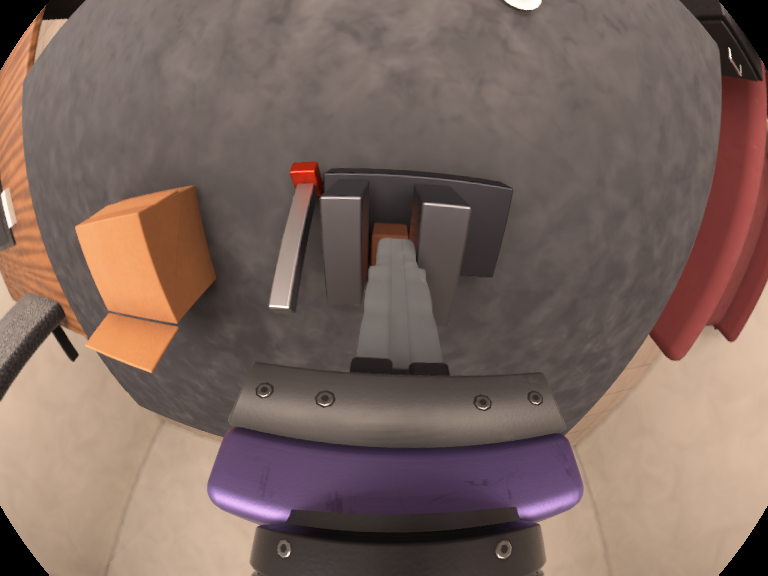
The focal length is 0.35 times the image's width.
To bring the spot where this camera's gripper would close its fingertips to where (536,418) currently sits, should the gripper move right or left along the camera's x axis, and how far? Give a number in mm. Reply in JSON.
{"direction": "right", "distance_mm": 29}

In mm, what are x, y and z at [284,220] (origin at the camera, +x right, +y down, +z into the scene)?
(-100, -68, 249)

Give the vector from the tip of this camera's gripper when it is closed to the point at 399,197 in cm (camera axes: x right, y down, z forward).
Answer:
(0.5, -4.9, 4.0)

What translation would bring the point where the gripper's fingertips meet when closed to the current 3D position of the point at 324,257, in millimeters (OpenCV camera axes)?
(-46, 4, 4)

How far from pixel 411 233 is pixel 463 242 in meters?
0.05

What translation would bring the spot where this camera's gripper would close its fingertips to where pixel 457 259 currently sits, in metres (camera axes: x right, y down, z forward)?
(0.036, 0.007, -0.016)

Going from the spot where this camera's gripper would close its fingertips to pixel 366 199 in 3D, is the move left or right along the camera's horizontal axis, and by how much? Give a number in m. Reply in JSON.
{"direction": "left", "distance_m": 0.020}

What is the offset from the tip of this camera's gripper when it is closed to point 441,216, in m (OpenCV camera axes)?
(0.024, -0.015, -0.029)

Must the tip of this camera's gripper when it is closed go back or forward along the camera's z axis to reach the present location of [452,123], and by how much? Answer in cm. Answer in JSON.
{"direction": "forward", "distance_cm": 2.9}

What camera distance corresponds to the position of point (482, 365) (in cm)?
36.1

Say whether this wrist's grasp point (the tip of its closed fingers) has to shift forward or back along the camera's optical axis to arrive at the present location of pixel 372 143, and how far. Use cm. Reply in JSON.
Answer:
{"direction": "forward", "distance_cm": 4.2}

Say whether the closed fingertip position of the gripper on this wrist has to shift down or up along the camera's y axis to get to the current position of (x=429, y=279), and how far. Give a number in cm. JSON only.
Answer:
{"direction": "down", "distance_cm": 1.9}

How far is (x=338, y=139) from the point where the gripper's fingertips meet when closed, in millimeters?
123

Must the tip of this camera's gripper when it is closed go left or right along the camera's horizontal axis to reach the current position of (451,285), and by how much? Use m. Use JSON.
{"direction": "right", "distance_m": 0.034}

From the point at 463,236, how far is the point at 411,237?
0.05 metres

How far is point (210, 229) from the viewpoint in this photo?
0.25 metres

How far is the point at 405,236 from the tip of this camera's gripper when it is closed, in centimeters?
3.4

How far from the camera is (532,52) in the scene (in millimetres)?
146

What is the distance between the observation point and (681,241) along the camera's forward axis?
0.23 metres

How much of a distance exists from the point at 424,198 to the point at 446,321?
8.4 cm
